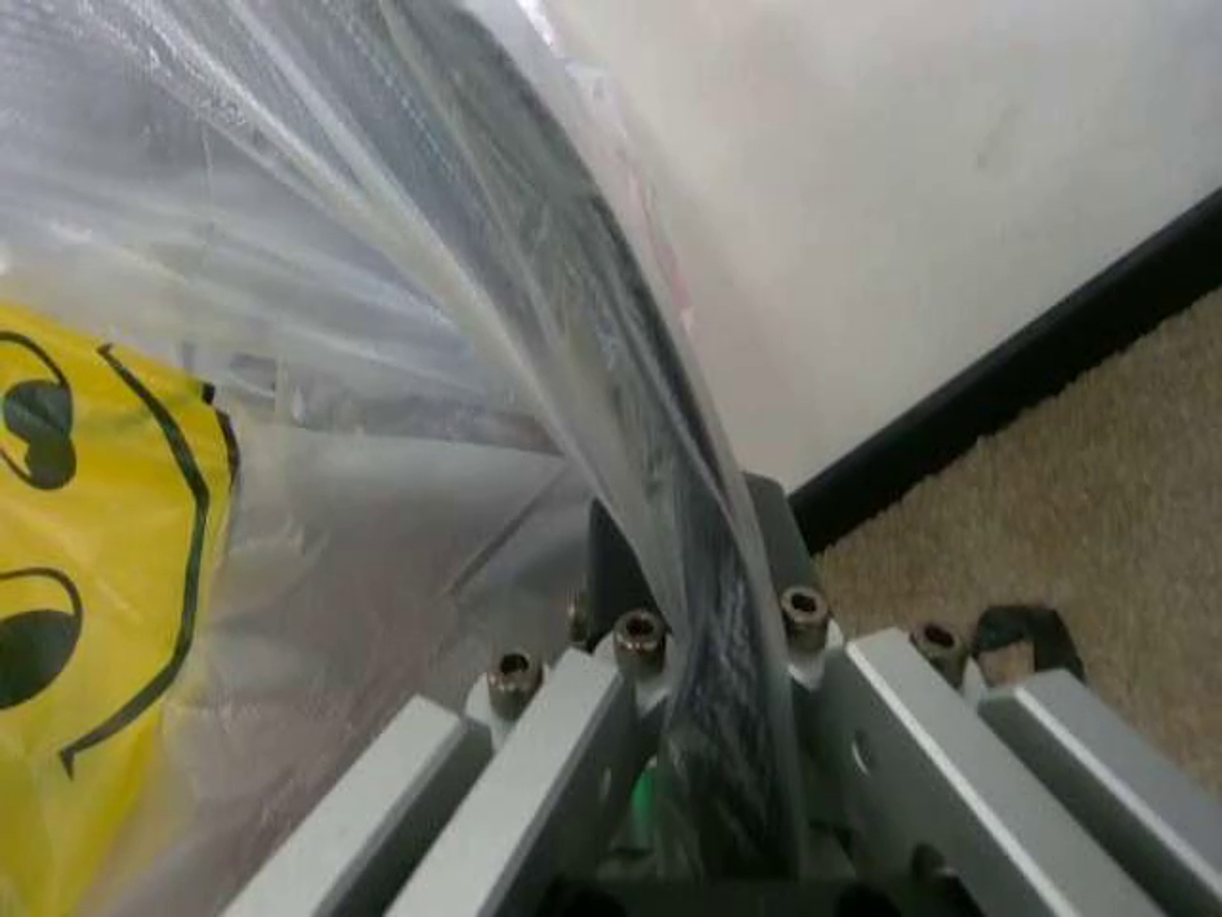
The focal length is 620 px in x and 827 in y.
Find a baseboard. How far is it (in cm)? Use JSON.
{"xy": [1173, 268], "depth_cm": 39.5}
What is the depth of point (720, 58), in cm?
33.6
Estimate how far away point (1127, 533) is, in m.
0.361
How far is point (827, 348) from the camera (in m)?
0.415
